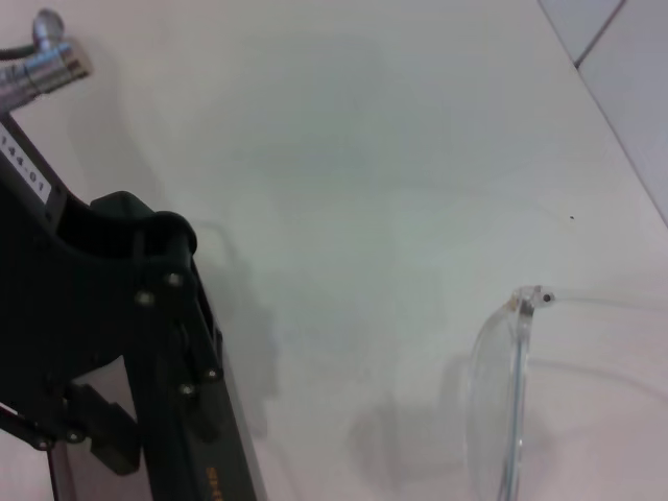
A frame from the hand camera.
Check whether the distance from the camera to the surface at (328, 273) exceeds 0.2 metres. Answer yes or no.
Yes
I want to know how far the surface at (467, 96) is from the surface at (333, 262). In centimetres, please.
19.3 centimetres
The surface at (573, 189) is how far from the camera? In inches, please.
18.6 inches
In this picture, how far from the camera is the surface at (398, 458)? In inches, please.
13.4 inches
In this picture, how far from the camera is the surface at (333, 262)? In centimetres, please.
38.8 centimetres
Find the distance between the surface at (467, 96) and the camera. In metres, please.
0.492 metres
